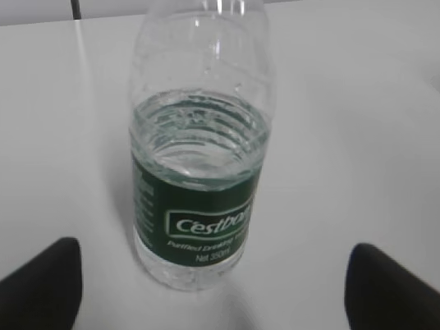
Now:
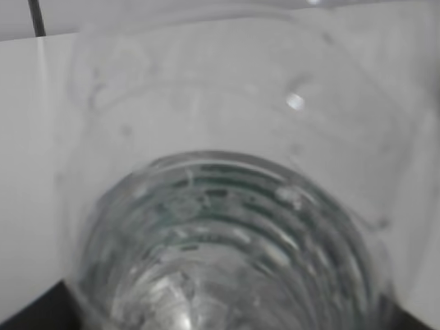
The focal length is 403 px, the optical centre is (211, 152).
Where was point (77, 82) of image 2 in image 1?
[108, 56]
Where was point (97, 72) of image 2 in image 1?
[122, 49]
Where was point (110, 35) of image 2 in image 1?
[132, 20]
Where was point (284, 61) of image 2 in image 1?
[271, 45]
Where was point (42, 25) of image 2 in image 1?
[79, 10]
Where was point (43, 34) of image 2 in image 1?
[80, 17]
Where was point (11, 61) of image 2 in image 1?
[56, 38]
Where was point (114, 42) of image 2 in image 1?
[136, 25]
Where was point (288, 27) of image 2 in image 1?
[279, 17]
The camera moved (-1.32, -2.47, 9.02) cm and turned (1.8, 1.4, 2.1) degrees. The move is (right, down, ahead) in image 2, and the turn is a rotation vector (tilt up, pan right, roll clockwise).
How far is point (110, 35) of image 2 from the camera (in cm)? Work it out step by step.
Match in image 1: (132, 20)
Lens distortion: small
Corrected for the turn = (132, 20) rotated by (-1.8, -1.4, -2.1) degrees = (118, 36)
Parallax in x = 118 - 110 = 8 px, too small to triangulate
Depth by eye ≈ 36.5 cm
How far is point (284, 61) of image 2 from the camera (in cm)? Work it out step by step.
Match in image 1: (271, 45)
Lens distortion: small
Corrected for the turn = (271, 45) rotated by (-1.8, -1.4, -2.1) degrees = (257, 57)
Parallax in x = 257 - 284 = -27 px
Pixels from centre = 257 - 211 = 46 px
Depth = (focal length × move right - pixels from centre × move ahead) / parallax = (403 × (-1.32) - 46 × 9.02) / (-27) = (-531.96 - 414.92) / (-27) = -946.88 / (-27) = 35.1 cm
